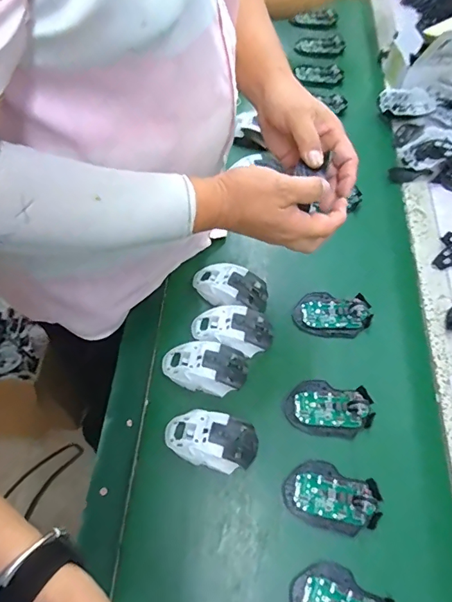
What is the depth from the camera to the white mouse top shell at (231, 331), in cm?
65.9
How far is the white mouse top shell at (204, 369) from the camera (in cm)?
62.9
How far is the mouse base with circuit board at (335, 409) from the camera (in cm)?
61.3
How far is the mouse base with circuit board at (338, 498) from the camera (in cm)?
55.3
